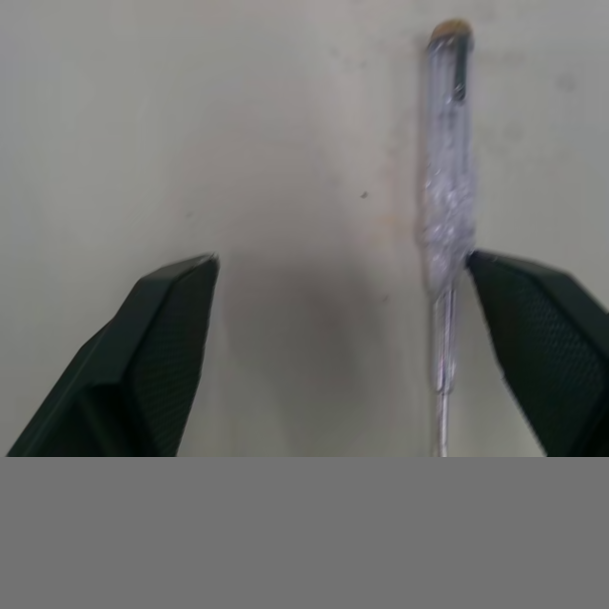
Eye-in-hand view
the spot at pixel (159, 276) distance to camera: 3 inches
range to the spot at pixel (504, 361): 3 inches
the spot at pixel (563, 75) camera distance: 5 inches
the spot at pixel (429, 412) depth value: 4 inches
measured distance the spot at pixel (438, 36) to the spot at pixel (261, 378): 4 inches
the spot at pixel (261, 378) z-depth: 4 inches
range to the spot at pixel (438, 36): 4 inches
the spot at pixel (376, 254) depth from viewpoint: 4 inches
